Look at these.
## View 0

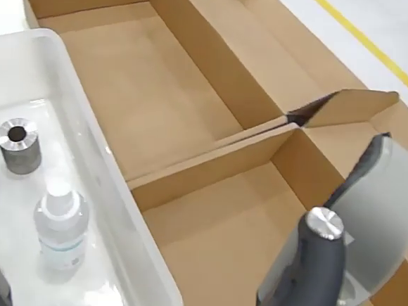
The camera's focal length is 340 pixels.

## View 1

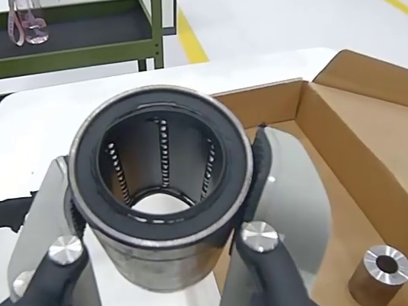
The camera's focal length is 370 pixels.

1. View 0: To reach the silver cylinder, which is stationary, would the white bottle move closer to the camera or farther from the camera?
farther
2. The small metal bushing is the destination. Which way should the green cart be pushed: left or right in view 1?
right
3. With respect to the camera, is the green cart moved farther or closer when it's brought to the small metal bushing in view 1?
closer
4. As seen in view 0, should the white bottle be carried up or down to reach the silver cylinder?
up
